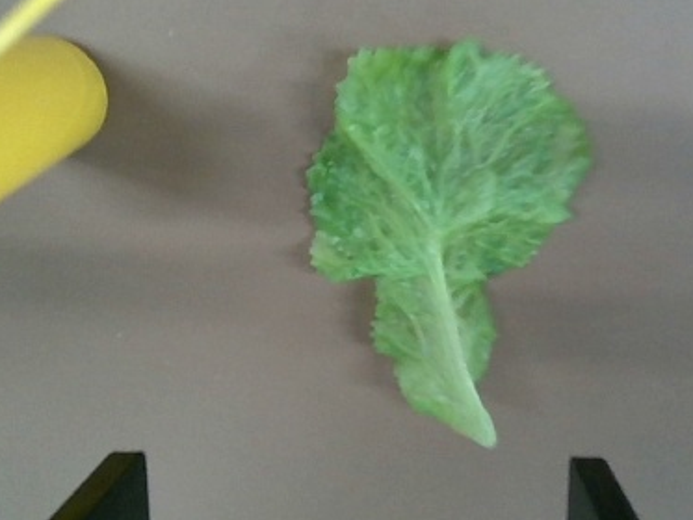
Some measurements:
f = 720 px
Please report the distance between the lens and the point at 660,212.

317 mm

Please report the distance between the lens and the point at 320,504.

378 mm

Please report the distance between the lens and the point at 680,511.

381 mm

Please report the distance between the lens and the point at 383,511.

380 mm

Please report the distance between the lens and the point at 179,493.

375 mm

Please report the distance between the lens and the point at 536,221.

304 mm

